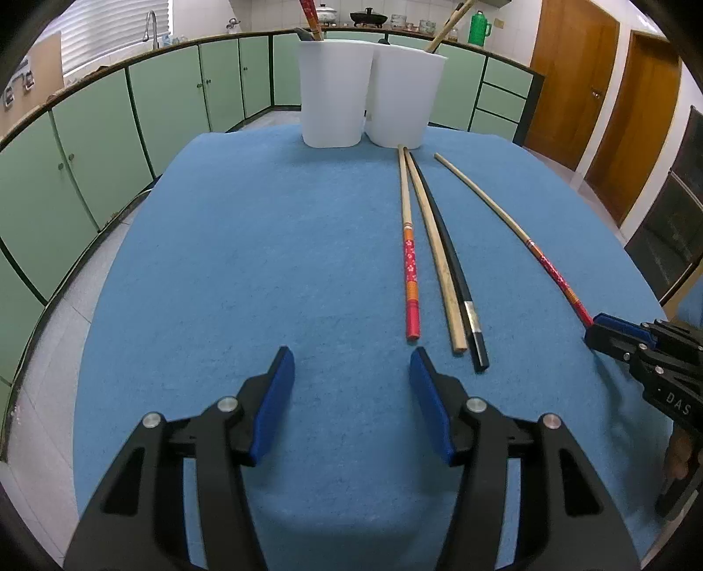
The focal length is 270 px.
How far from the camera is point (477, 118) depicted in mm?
1616

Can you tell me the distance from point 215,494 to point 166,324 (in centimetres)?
11.8

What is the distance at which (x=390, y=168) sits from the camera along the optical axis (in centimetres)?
24.2

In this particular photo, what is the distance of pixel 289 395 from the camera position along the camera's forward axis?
10.6 centimetres

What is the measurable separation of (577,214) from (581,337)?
215 millimetres

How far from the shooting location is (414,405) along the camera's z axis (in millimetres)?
112

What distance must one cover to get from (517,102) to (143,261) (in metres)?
2.303

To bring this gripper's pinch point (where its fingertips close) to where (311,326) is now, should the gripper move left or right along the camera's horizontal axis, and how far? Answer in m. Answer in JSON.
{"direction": "left", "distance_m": 0.021}

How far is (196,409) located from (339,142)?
0.894ft

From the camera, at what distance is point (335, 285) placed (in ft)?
0.496

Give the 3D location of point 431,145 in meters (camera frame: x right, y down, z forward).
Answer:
(0.098, -0.181, 0.297)

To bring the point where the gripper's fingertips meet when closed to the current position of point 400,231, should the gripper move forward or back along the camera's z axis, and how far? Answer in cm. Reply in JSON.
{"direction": "forward", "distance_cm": 5.3}

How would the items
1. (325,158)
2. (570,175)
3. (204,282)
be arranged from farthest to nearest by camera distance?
(570,175) > (325,158) > (204,282)

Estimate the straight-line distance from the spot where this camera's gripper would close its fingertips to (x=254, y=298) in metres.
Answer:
0.063

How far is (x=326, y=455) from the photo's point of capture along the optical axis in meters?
0.097

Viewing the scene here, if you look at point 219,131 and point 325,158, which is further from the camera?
point 219,131

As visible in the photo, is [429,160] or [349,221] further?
[429,160]

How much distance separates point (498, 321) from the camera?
0.142 meters

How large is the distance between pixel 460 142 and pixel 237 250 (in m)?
0.331

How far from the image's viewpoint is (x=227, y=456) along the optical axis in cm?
5.3

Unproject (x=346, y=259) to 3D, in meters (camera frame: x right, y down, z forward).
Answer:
(-0.004, -0.017, 0.164)

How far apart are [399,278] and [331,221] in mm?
65

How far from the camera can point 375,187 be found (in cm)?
21.8

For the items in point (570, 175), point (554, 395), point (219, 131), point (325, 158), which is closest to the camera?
point (554, 395)

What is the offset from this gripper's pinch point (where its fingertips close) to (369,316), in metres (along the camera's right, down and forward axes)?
(0.009, -0.020, 0.010)

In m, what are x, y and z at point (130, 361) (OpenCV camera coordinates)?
(-0.126, 0.042, 0.110)

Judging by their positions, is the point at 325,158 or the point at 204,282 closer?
the point at 204,282
